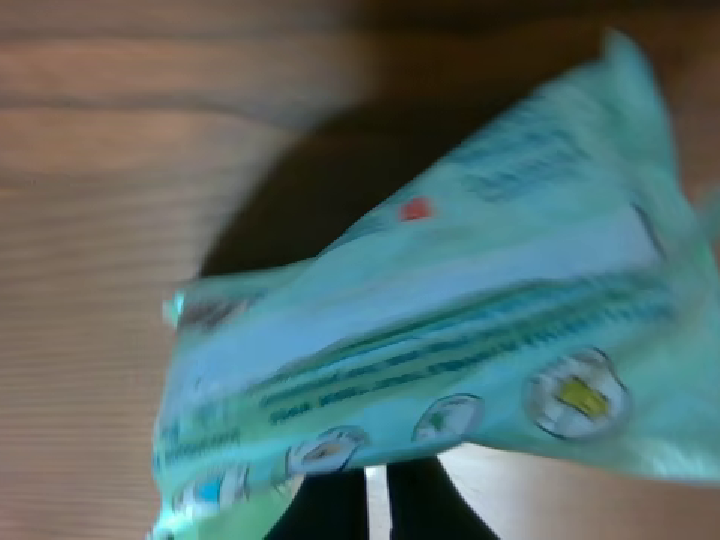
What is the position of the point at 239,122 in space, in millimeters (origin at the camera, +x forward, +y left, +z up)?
(112, 28, 34)

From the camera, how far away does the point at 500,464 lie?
0.160 metres

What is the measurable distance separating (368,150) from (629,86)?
5.5 centimetres

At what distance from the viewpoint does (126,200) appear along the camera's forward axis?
12.7 centimetres

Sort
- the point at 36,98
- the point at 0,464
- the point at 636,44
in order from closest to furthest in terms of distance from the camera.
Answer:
1. the point at 636,44
2. the point at 36,98
3. the point at 0,464

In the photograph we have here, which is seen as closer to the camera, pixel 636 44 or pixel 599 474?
pixel 636 44

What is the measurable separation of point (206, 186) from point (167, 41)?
34mm

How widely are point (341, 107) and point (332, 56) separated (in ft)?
0.035

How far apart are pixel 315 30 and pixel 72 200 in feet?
0.260

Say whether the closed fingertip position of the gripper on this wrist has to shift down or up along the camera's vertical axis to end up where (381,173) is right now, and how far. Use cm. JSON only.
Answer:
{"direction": "up", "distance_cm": 5.7}

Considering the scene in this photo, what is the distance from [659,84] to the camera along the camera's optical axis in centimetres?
9.7

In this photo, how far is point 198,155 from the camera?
118 mm

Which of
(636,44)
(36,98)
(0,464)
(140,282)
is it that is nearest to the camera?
(636,44)

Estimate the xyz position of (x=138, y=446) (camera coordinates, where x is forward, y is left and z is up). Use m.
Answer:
(0.180, 0.082, -0.065)

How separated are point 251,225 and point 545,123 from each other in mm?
74

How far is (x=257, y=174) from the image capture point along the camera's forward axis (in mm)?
119

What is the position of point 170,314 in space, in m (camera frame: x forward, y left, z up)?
(0.145, 0.056, -0.013)

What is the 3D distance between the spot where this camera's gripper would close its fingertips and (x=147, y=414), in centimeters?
10.6

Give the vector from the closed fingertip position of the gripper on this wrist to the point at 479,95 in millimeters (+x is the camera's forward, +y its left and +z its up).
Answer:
(8, -25, 71)

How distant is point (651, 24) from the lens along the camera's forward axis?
0.303ft

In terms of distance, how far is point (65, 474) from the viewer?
0.196m

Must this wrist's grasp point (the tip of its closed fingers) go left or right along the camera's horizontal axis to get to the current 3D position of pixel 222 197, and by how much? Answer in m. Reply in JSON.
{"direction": "left", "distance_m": 0.034}

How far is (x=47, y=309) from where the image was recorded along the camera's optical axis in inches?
5.92

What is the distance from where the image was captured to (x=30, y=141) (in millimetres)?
121

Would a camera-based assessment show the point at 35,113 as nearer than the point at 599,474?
Yes
